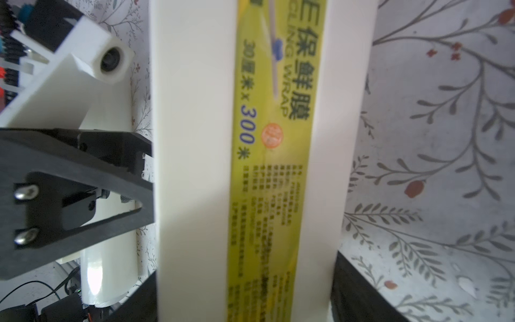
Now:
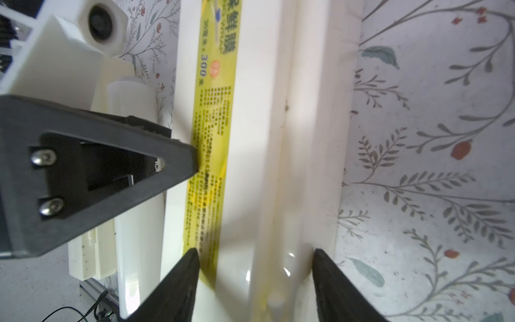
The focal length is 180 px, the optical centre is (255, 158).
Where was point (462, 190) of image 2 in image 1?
[409, 227]
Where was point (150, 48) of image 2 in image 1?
[127, 21]
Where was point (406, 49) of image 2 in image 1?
[379, 74]
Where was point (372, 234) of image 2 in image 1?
hidden
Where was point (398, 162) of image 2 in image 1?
[356, 189]
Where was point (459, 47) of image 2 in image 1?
[430, 82]
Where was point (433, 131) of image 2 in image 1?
[392, 165]
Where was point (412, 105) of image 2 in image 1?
[377, 135]
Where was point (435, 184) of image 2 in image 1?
[386, 218]
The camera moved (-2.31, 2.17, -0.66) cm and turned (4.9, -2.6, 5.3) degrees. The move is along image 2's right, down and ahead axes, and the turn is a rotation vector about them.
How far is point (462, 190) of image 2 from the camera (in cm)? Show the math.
Same point in image 1: (409, 227)
Lens distortion: small
Without the rotation = (409, 227) rotated by (-4.9, 2.6, -5.3) degrees = (437, 232)
Shift in y = 232 - 190 = 42 px
Pixels from centre = 232 - 158 = 74 px
Depth = (focal length * move down - pixels from centre * move ahead) / shift = (180 * 2.17 - 74 * (-0.66)) / 42 = (390.6 - (-48.84)) / 42 = 439.44 / 42 = 10.5 cm
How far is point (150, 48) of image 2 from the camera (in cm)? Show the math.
Same point in image 1: (127, 21)
Lens distortion: small, but non-square pixels can throw off triangulation
Estimated depth: about 32.1 cm
